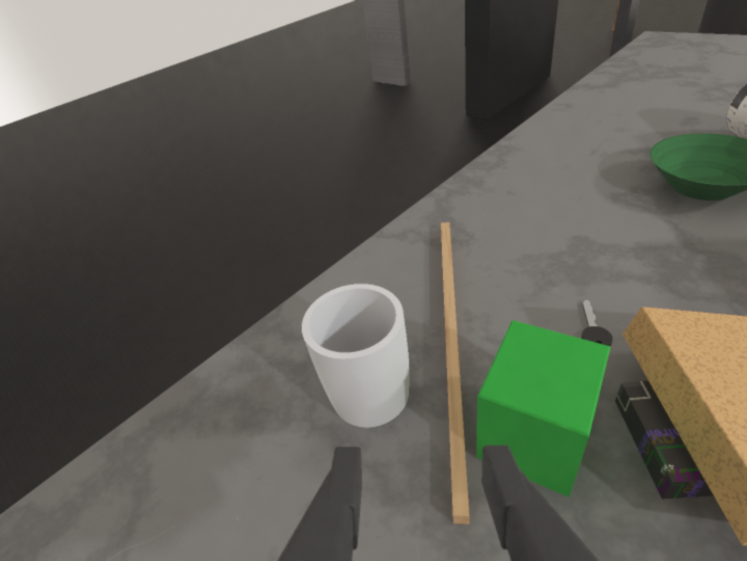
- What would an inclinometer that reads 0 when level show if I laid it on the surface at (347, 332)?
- approx. 88 deg
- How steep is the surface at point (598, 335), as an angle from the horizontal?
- approx. 0 deg
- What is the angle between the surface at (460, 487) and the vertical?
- approx. 90 deg
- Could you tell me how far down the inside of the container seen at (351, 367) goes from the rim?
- approx. 7.2 centimeters
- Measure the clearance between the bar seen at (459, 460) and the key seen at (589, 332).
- approx. 8.7 centimeters
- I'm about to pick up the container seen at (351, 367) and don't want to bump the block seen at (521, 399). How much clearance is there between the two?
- approx. 5.1 centimeters
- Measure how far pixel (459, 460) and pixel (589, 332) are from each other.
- approx. 13.9 centimeters
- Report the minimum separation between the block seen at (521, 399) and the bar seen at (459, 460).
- approx. 0.7 centimeters
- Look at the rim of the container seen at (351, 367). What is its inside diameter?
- approx. 5.2 centimeters
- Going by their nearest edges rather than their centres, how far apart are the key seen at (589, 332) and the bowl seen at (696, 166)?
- approx. 16.2 centimeters
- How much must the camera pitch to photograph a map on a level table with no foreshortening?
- approx. 50 deg
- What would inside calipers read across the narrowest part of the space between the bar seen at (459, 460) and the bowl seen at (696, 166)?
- approx. 19.8 centimeters
